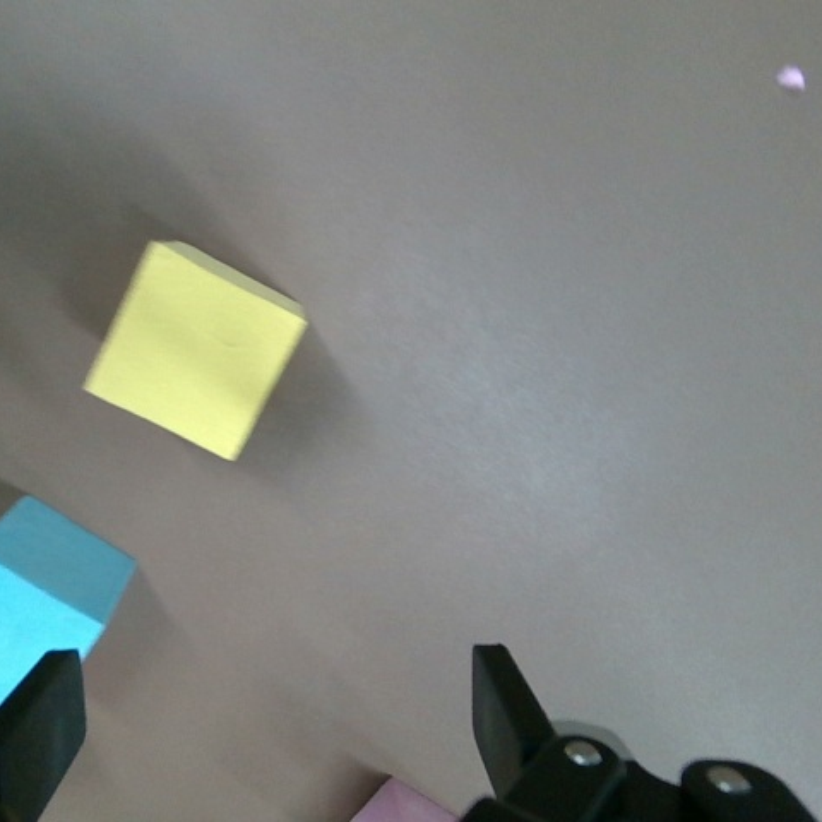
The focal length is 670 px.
Prompt: Turning the picture 90 degrees anticlockwise into portrait, which half would hold the yellow block located at [199, 346], the bottom or top?
a: top
b: bottom
Response: b

Prompt: Of the statements the yellow block located at [199, 346] is nearer or the purple block located at [396, 797] is nearer, regarding closeness to the lens, which one holds?
a: the yellow block is nearer
b: the purple block is nearer
Response: a

Prompt: Scanning the image right to left, which of the purple block located at [396, 797] or the yellow block located at [199, 346] would the arm reach last?
a: the yellow block
b: the purple block
Response: a

Prompt: Suppose the image is rotated 180 degrees. Which of the yellow block located at [199, 346] or the purple block located at [396, 797] would end up nearer the top edge?
a: the purple block
b: the yellow block
Response: a

Prompt: Viewing the camera frame correctly, on which side of the gripper is the purple block located at [396, 797], right or left?
a: right
b: left
Response: a

